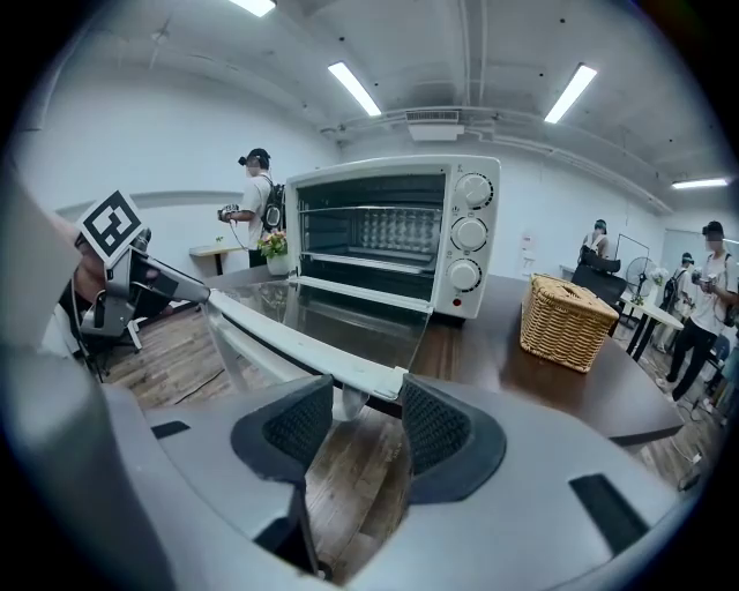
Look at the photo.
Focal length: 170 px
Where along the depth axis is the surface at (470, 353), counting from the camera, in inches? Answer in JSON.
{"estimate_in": 8.4}
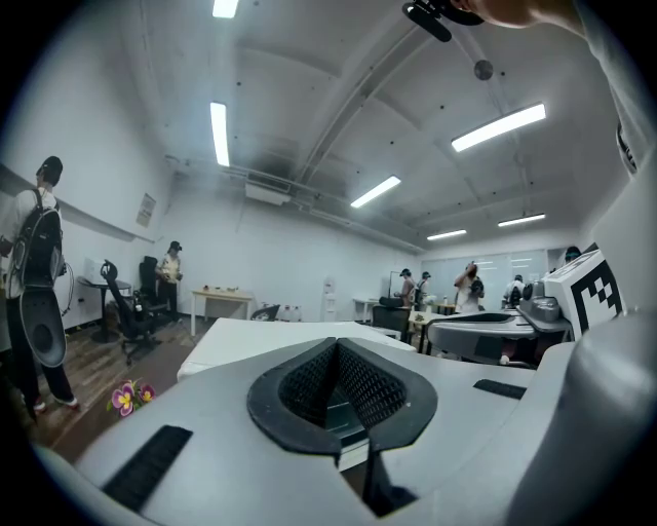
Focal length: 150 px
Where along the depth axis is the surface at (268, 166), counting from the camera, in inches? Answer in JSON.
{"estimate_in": 118.7}
